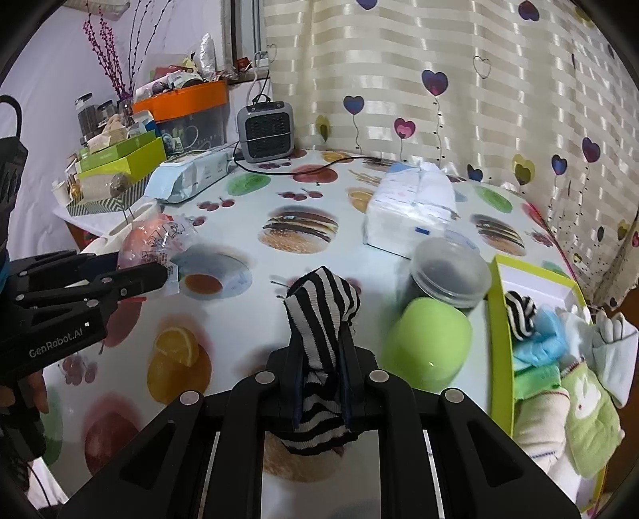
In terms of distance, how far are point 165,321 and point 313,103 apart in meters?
0.56

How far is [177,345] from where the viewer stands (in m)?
0.18

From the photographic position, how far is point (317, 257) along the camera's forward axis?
0.26 meters

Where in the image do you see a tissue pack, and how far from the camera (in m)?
(411,208), 0.225 m

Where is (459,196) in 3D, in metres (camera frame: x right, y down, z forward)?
(0.261, -0.132, 0.387)

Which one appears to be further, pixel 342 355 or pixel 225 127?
pixel 225 127

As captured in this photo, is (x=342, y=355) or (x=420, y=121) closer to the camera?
(x=342, y=355)

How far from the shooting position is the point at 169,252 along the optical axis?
138 mm

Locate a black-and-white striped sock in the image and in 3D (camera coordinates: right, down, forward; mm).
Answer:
(322, 308), at (2, 18, 107)

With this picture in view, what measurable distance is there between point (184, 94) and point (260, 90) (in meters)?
0.21

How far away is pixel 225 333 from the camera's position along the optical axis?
7.72 inches

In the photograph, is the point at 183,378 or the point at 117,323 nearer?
the point at 183,378

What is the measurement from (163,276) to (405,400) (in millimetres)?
152

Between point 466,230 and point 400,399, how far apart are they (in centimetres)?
32.6

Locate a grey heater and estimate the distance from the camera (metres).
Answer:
[266,130], 0.442 metres

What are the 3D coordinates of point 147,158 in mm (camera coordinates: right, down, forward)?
(-413, -264, 447)

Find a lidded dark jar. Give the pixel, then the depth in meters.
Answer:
(447,272), 0.166 meters

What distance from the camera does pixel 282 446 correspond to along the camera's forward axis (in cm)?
13.1

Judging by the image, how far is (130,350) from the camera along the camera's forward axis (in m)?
0.17

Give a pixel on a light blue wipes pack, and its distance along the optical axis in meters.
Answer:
[188,176], 0.348 meters

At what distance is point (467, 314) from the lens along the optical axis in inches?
6.29

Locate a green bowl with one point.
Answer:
[427,343]

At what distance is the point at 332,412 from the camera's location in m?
0.09
